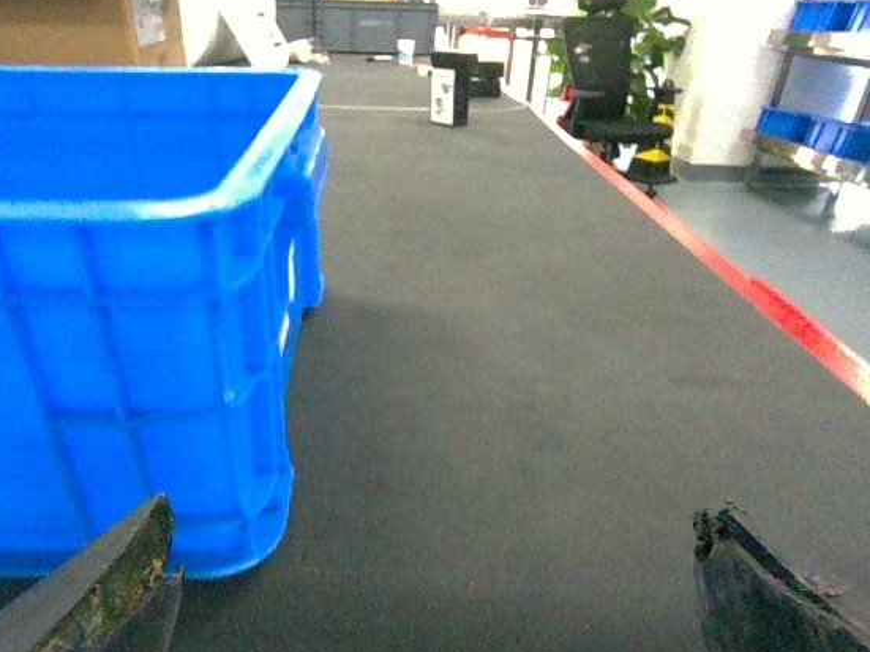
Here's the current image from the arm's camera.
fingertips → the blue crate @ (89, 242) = 14.3 centimetres.
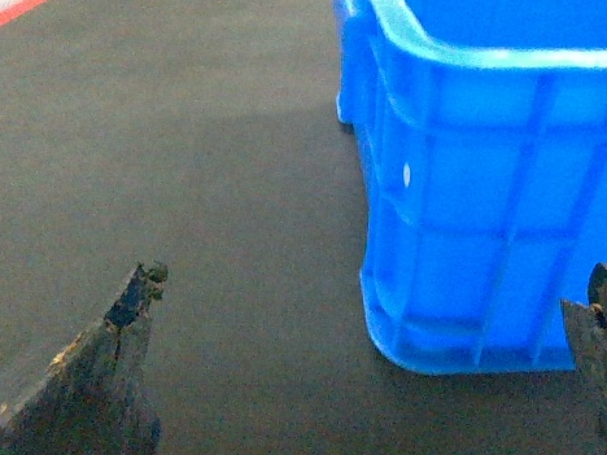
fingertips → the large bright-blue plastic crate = 10.8 centimetres.
